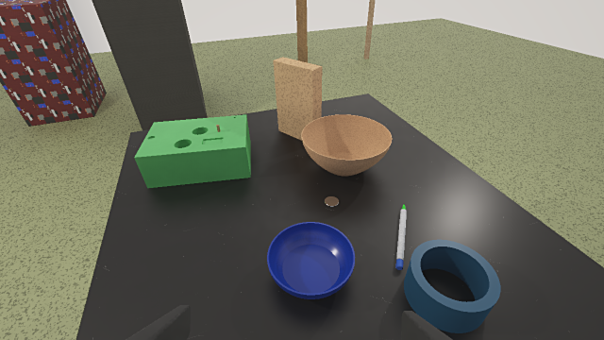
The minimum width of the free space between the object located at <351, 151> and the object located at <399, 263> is 8.5cm.
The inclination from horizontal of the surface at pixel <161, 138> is 0 deg.
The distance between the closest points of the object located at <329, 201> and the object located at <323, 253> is 8.1cm.
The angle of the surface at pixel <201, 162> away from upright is 0 deg.
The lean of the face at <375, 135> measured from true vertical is 28 deg.
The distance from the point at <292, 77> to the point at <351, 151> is 20.1cm.
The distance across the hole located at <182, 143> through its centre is 3.2cm.
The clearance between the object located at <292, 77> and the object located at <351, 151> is 1.8cm.
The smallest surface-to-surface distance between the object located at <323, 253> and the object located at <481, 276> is 6.7cm.
